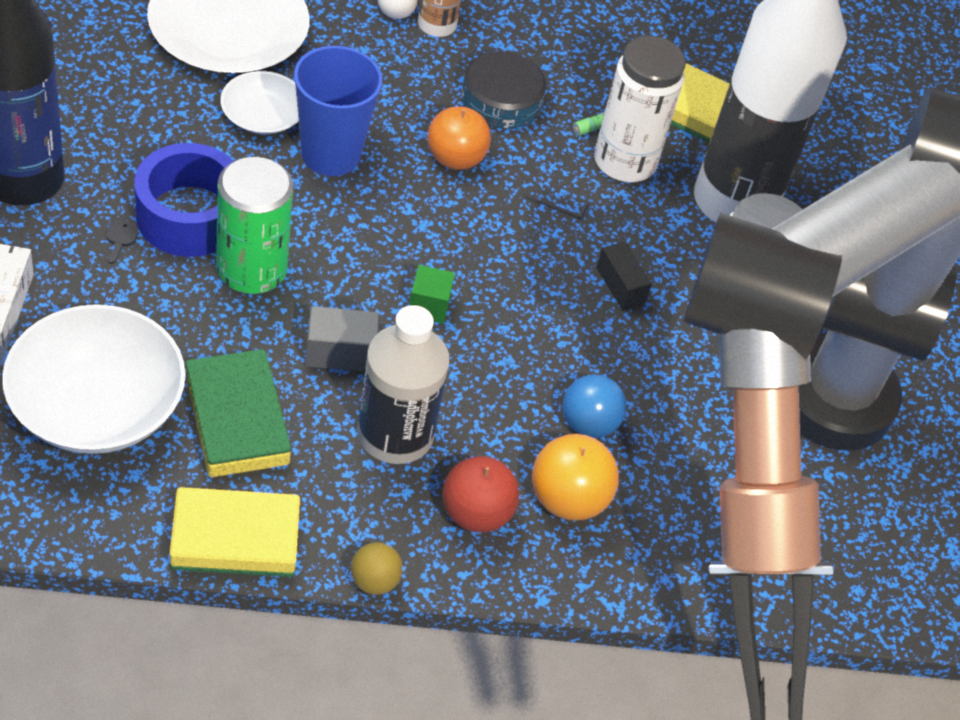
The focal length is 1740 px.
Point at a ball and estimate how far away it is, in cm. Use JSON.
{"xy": [594, 406], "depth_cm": 153.2}
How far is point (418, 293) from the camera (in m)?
1.60
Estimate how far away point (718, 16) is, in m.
1.94
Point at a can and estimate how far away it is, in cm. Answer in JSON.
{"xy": [504, 89], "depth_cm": 177.8}
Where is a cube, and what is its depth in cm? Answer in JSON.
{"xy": [432, 291], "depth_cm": 160.6}
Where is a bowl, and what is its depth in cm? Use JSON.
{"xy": [93, 378], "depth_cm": 153.5}
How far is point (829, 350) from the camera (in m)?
1.56
